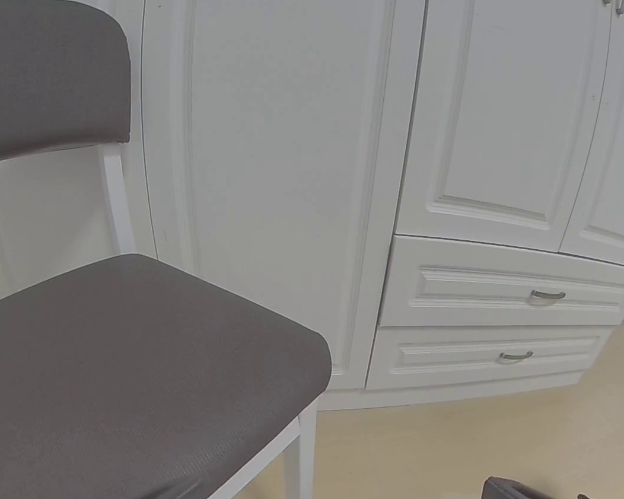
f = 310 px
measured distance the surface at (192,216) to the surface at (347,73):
316 millimetres.
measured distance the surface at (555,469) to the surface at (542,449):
64 millimetres.
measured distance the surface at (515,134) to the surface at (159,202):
602 millimetres.
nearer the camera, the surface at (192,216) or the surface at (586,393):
The surface at (192,216).
